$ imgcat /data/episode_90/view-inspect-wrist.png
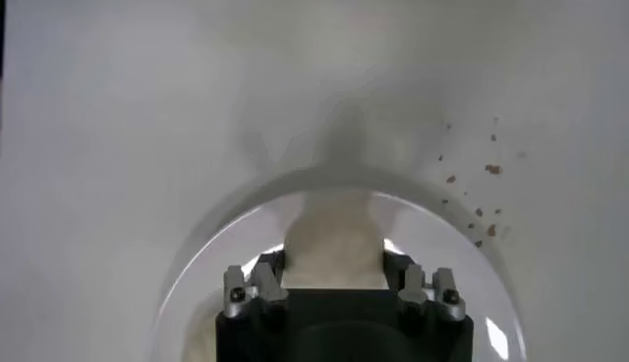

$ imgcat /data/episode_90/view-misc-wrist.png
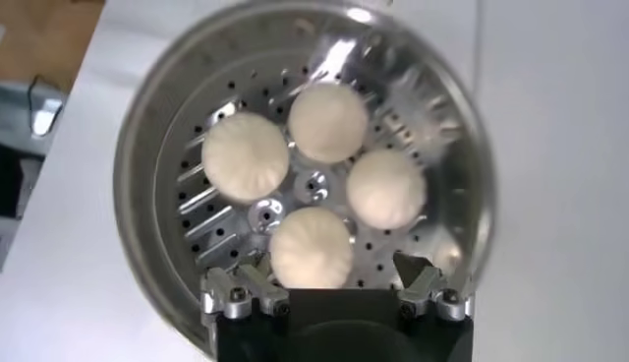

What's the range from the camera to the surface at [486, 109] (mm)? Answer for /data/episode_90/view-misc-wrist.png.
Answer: 557 mm
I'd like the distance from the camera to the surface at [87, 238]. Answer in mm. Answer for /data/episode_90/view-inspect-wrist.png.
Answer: 281 mm
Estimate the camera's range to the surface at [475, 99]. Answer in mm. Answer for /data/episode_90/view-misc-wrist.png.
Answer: 577 mm
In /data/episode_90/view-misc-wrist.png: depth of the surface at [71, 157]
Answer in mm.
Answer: 410 mm
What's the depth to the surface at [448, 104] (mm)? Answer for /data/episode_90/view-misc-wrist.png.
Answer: 306 mm
